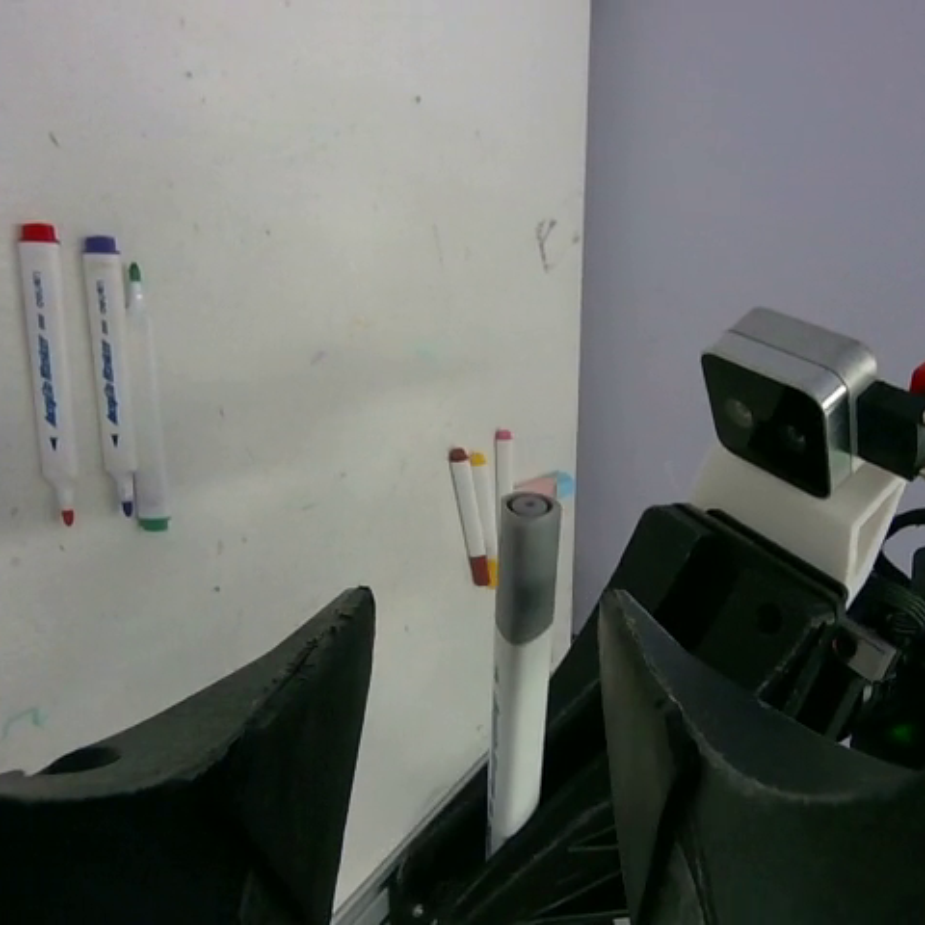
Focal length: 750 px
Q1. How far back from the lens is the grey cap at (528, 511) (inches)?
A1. Somewhere near 5.6 inches.

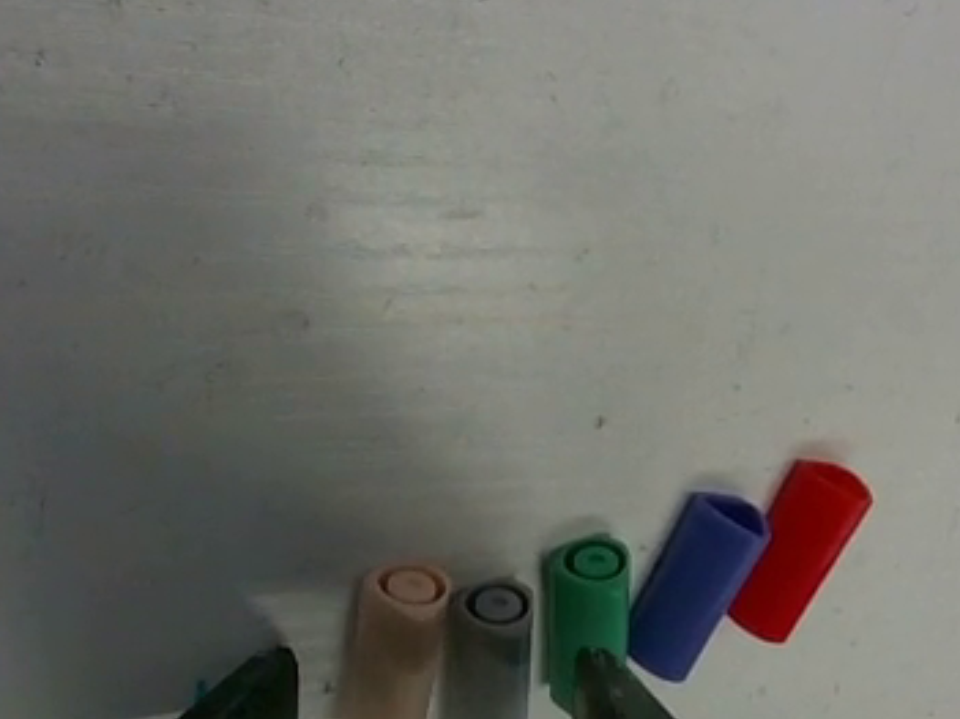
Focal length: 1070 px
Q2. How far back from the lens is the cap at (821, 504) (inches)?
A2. Somewhere near 6.7 inches.

